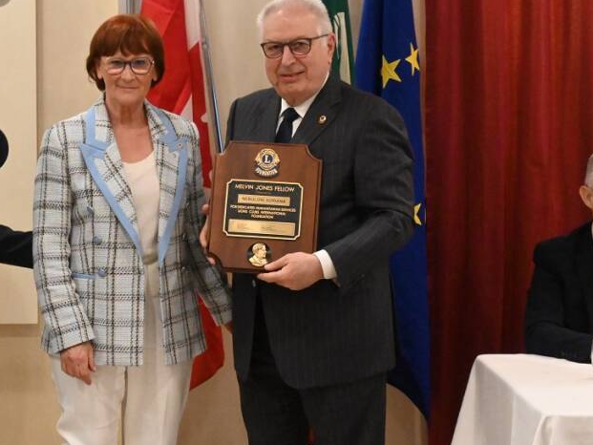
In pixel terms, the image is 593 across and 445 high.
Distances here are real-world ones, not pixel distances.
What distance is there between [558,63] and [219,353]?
1.73 m

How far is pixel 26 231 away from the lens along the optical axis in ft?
11.6

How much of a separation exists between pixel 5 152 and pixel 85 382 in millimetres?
850

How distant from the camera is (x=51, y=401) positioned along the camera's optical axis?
3.90 meters

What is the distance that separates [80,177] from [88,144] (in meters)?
0.10

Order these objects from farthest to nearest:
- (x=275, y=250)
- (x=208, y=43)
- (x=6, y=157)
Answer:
(x=208, y=43)
(x=6, y=157)
(x=275, y=250)

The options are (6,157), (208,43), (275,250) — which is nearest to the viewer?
(275,250)

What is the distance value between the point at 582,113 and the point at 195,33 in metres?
1.53

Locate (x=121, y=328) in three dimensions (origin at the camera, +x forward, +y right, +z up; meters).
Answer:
(2.83, -0.50, -0.30)

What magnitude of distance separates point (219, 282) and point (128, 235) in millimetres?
384

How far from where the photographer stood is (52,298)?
279 cm

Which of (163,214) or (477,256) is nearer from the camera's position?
(163,214)

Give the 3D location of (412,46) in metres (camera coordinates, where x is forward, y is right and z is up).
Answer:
(3.70, 0.43, 0.65)

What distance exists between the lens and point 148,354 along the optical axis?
2.93m

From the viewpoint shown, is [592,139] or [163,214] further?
[592,139]

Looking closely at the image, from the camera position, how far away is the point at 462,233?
393 cm

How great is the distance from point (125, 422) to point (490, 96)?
1.87 metres

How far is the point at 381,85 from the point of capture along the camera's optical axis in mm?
3736

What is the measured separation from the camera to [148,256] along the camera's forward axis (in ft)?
9.53

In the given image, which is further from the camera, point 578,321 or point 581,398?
point 578,321

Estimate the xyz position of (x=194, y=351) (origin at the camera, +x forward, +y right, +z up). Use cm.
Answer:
(300, -31, -39)

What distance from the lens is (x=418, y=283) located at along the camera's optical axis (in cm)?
374

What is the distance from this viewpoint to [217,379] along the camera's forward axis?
159 inches
